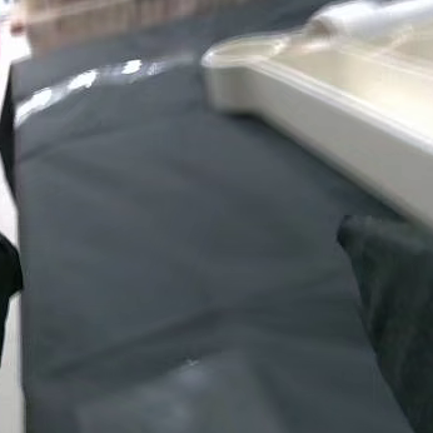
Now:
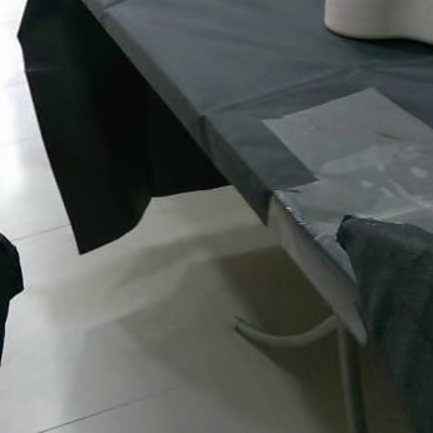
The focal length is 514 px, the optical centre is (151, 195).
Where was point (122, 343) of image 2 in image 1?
out of view
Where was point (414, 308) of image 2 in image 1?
on the gripper
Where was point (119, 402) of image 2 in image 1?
out of view
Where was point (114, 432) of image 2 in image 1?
out of view
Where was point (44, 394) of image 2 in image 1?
out of view
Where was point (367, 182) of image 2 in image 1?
out of view
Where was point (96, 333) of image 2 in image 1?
out of view
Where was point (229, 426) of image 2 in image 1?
out of view
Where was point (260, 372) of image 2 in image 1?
out of view
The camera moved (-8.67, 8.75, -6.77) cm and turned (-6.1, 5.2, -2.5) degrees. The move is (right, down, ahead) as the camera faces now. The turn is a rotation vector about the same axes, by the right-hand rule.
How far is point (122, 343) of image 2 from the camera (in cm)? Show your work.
Same point in image 1: out of view, so can't triangulate
Estimated depth ≈ 97.6 cm
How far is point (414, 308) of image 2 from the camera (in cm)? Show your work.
Same point in image 1: it moves with the camera, so can't triangulate
Estimated depth ≈ 7.9 cm
